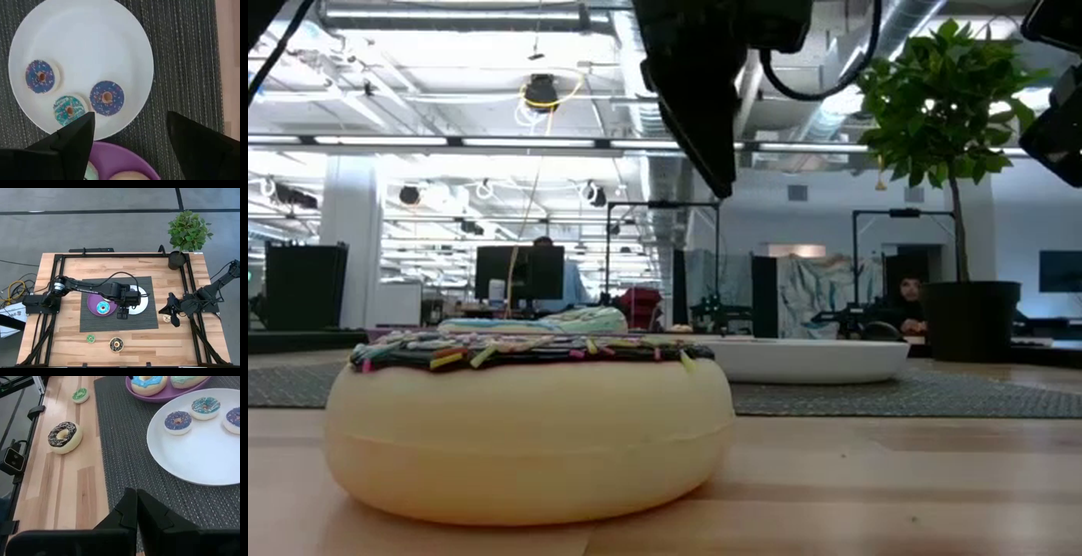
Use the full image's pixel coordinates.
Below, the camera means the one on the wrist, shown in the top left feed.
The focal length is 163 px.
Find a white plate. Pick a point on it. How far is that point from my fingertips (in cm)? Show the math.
Where the fingertips would meet: at (132, 120), depth ≈ 11.0 cm
White plate: at (106, 40), depth ≈ 22.5 cm
Ahead = object depth − fingertip depth = 22.5 − 11.0 = 11.5 cm
Right of the fingertips ≈ -2.5 cm
Down from the fingertips ≈ -9.1 cm
Total distance = √(ahead² + right² + down²) = √(11.5² + (-2.5)² + (-9.1)²) = 14.9 cm
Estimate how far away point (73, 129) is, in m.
0.078
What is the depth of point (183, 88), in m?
0.224
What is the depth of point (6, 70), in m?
0.248
